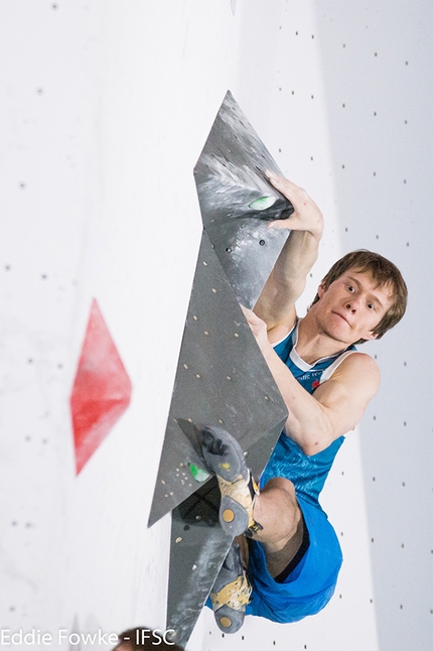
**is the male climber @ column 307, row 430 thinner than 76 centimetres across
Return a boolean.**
True

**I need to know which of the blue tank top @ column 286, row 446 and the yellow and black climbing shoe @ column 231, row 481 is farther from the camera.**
That's the blue tank top.

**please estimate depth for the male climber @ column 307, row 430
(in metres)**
Around 2.724 metres.

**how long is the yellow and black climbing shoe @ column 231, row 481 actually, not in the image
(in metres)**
It comes to about 0.236 metres.

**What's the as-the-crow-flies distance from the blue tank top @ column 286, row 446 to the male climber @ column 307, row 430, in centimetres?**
Straight line: 23.2 centimetres.

